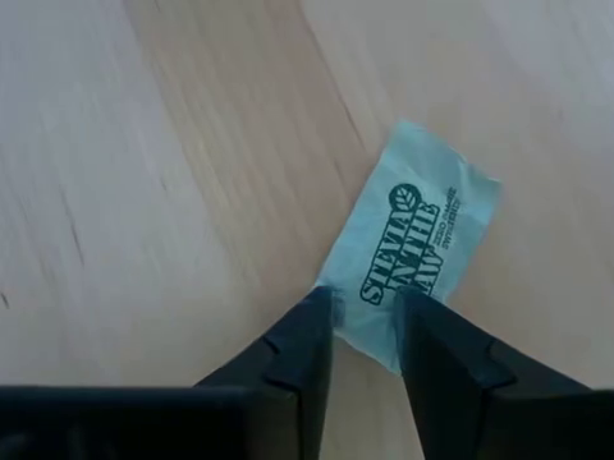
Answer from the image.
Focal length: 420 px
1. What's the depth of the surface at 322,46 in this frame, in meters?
Its depth is about 0.107m.
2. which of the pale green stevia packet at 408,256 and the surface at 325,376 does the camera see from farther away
The pale green stevia packet at 408,256 sits farther back.
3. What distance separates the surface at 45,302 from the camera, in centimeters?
The depth is 10.7cm.
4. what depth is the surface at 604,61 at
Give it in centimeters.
Its depth is about 10.1cm.
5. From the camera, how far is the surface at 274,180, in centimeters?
10.5cm from the camera.
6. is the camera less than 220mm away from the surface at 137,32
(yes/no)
yes
